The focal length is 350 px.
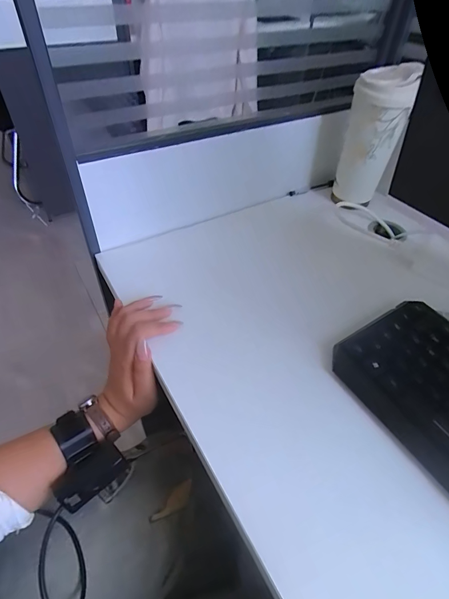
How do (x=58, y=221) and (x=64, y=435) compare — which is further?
(x=58, y=221)

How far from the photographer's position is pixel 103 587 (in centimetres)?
38.8

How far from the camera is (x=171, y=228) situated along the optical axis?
533mm

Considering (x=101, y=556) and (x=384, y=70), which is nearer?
(x=101, y=556)

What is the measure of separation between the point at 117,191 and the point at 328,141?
1.169 ft

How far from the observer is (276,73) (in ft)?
1.48

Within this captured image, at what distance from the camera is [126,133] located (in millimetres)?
416

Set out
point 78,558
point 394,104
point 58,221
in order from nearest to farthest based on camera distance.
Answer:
point 78,558 < point 394,104 < point 58,221

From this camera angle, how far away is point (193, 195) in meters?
0.52

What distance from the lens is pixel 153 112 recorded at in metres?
0.41

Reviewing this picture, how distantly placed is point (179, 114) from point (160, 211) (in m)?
0.13

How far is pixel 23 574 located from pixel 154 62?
21.67 inches

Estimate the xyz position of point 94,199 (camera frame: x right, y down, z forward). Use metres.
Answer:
(-0.161, -0.125, 0.440)

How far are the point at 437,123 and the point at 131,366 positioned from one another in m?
0.43

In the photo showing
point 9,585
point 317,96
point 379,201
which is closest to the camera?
point 9,585

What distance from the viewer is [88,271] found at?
151.6 cm

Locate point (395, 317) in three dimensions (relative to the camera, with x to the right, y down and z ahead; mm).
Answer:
(194, 20, 402)

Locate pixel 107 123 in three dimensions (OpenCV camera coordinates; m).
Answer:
(-0.131, -0.197, 0.396)

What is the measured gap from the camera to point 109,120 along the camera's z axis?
0.40 m

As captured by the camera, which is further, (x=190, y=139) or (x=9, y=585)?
(x=190, y=139)

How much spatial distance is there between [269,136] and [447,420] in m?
0.42

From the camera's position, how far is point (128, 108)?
0.40 m

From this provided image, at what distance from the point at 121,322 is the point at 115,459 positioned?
14.5 cm
